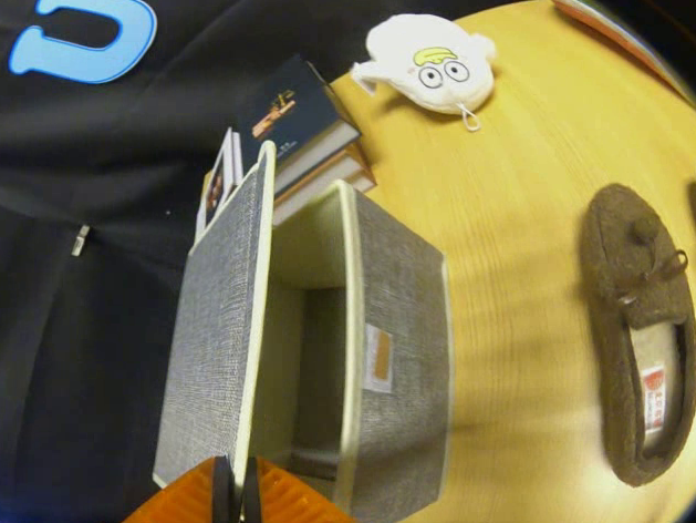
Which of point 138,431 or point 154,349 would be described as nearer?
point 138,431

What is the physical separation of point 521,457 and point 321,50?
79.1 cm

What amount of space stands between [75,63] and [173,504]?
0.858 m

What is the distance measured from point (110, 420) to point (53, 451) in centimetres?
20.0

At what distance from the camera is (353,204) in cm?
24.5

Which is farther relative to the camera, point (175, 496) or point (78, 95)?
point (78, 95)

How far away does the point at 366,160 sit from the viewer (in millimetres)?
499

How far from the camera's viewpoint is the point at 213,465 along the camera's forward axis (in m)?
0.112

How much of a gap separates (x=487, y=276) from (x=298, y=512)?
11.91 inches

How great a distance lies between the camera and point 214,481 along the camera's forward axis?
100mm

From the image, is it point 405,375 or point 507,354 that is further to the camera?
point 507,354

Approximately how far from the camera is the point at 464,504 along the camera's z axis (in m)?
0.254

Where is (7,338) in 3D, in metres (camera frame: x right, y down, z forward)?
(-0.847, 0.197, 0.597)

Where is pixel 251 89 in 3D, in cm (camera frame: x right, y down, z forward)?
(-17.1, -43.2, 68.5)

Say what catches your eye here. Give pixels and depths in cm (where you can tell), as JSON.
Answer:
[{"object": "white plush toy", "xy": [432, 63]}, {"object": "lid", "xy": [213, 327]}, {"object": "table", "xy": [517, 265], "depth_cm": 32.2}, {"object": "box", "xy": [395, 344], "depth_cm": 23.2}]

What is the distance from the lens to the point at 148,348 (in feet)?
2.986

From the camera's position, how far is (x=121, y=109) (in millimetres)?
639

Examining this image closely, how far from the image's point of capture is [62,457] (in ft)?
1.918
